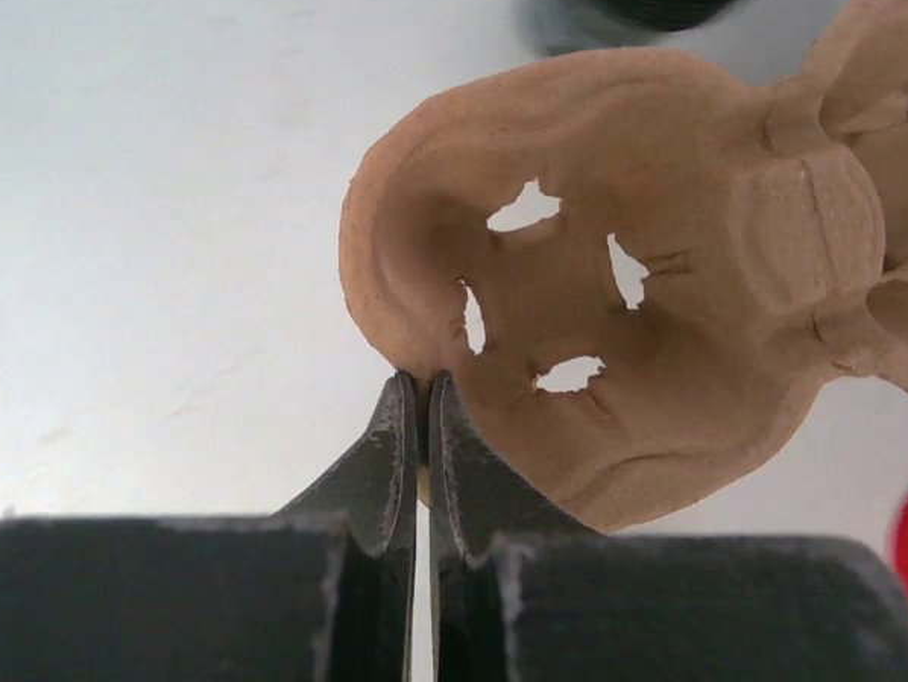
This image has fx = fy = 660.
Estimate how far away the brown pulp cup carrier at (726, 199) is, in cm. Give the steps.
Physical size: about 9.1 cm
Opposite edges: (686, 54), (792, 436)
Apparent size = sqrt((792 - 686)^2 + (436 - 54)^2) = 396 px
Distance from the camera = focal length * physical size / apparent size = 660 * 9.1 / 396 = 15.2 cm
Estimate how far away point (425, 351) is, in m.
0.14
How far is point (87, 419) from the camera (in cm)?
31.1
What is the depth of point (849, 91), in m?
0.16
